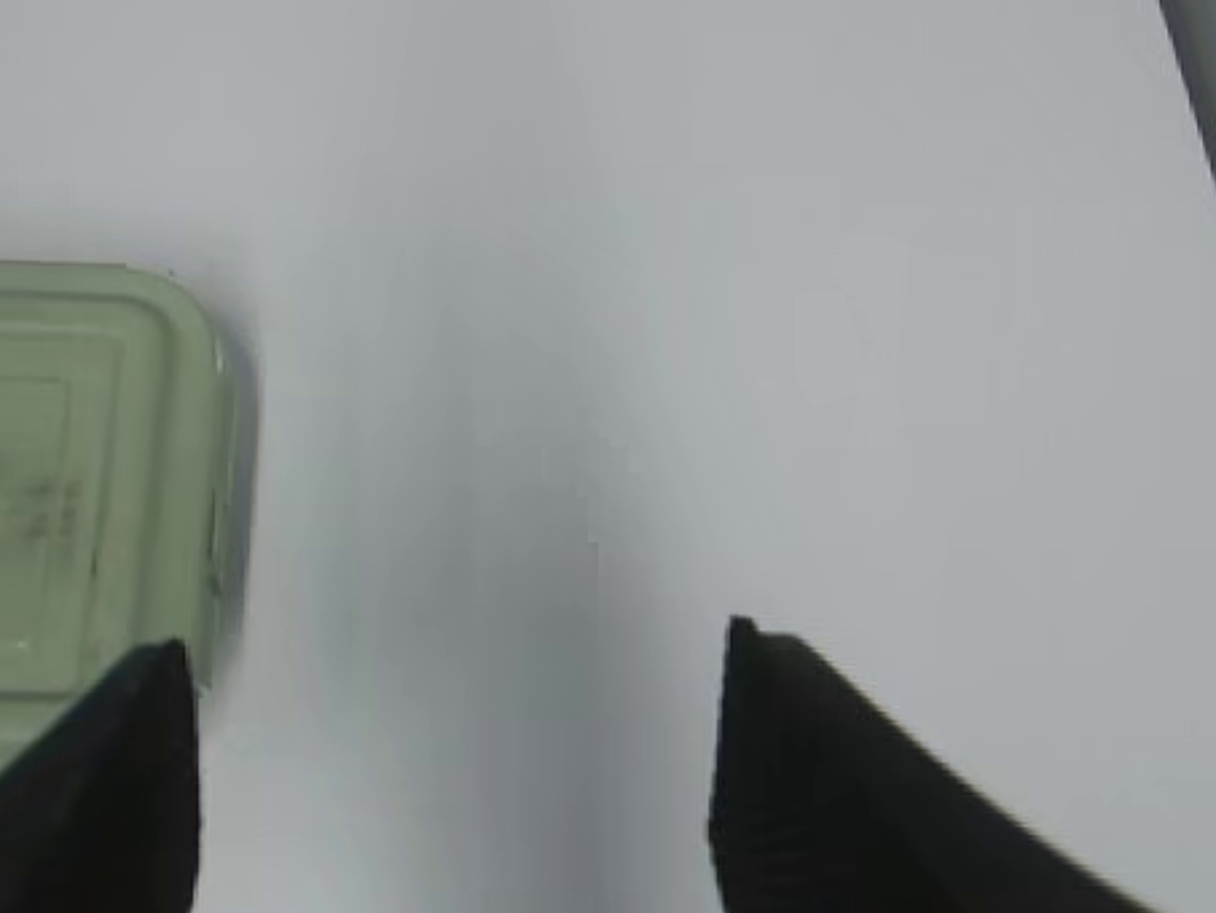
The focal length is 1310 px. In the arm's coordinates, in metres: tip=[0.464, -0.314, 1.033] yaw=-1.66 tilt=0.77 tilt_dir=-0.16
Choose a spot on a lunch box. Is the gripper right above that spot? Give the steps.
Lunch box: at (1, 535)
Spot straight below the gripper: (389, 862)
Error right in the image ≈ -0.094 m
Error up in the image ≈ 0.074 m
Image right, in the arm's axes = (cos(yaw), sin(yaw)) = (cos(-1.66), sin(-1.66)) = (-0.089, -0.996)
Image up, in the arm's axes = (-sin(yaw), cos(yaw)) = (0.996, -0.089)
Move = error right * image right + error up * image up = -0.094 * (-0.089, -0.996) + 0.074 * (0.996, -0.089) = (0.082, 0.087) m
Target = tip + move = (0.464, -0.314) + (0.082, 0.087) = (0.546, -0.227) m
Distance to move = sqrt(0.082^2 + 0.087^2) = 0.120 m
Lined up (within 0.02 m)? 0.120 >= 0.02, so no
